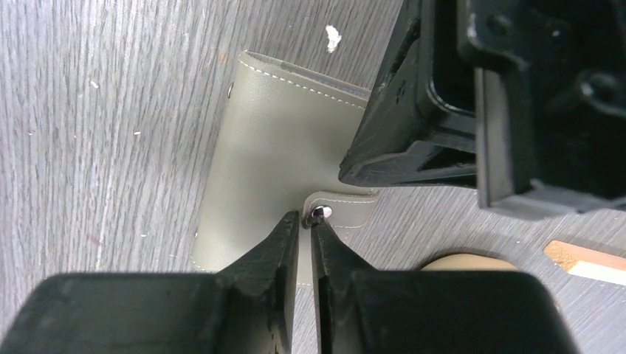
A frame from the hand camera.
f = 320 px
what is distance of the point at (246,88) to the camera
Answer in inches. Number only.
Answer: 4.7
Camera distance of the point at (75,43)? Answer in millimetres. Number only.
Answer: 115
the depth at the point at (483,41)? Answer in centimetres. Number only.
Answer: 4.1
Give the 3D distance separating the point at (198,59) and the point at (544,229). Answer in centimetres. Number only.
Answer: 25.2
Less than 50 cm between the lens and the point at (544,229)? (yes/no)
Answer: yes
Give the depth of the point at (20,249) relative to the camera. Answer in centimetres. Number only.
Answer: 15.2
